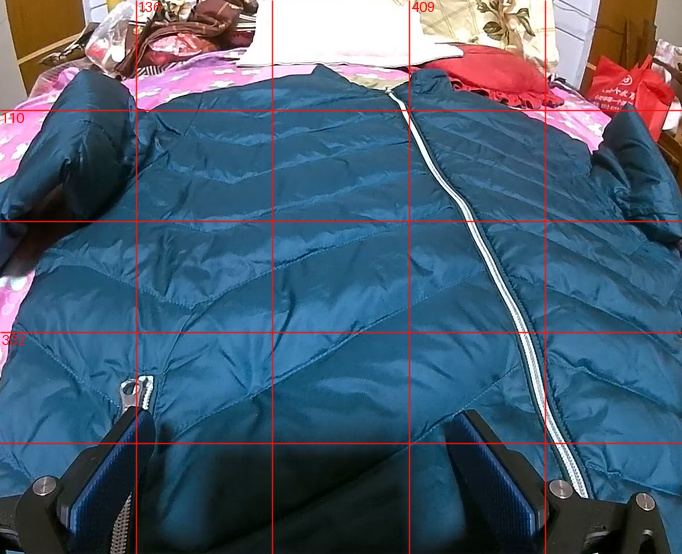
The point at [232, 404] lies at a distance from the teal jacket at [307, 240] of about 8.7 cm.
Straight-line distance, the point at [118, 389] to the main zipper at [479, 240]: 19.9 cm.
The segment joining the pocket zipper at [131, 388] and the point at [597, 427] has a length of 19.9 cm.
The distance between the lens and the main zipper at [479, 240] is 19.6 cm.
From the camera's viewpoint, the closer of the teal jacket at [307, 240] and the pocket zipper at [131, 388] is the pocket zipper.
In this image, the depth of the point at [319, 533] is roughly 8.9 cm.
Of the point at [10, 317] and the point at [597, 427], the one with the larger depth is the point at [10, 317].
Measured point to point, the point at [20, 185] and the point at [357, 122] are 27.7 cm apart.
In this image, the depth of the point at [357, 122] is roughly 31.0 cm.
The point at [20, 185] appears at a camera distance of 14.1 cm.
